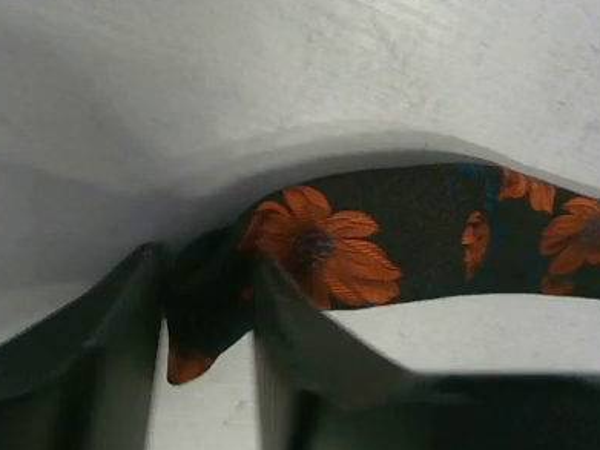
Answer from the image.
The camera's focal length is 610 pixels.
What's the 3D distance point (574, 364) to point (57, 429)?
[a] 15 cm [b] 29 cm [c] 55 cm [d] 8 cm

[b]

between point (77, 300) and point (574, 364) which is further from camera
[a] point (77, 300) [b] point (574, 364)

[b]

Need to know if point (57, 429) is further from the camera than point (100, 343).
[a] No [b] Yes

[a]

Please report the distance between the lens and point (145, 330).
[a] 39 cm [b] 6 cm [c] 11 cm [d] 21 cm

[c]

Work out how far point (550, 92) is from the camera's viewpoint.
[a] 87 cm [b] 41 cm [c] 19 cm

[c]

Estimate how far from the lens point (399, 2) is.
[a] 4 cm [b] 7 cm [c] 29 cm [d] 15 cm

[d]

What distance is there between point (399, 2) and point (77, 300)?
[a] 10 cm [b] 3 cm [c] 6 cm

[a]

